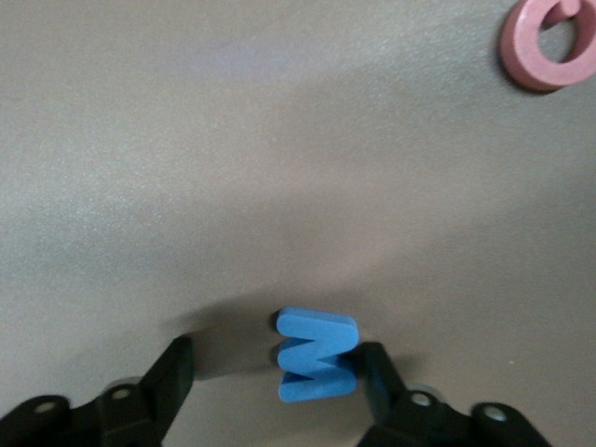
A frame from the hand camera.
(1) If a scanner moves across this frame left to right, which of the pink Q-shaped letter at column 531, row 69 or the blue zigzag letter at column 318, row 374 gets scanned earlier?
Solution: the blue zigzag letter
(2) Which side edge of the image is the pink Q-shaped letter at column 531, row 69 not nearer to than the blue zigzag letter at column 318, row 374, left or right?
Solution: left
